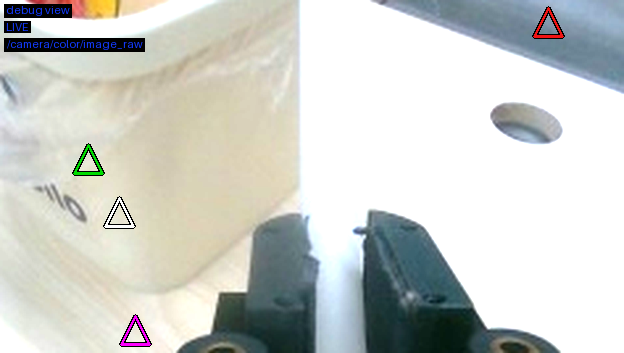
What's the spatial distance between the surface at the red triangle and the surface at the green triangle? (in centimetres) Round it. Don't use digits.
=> one hundred ninety-nine centimetres
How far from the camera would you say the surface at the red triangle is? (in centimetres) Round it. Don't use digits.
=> one hundred ninety-four centimetres
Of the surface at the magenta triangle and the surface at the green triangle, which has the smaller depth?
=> the surface at the green triangle
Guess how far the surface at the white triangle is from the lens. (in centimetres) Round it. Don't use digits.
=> twenty-three centimetres
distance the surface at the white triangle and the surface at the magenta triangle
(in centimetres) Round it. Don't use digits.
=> six centimetres
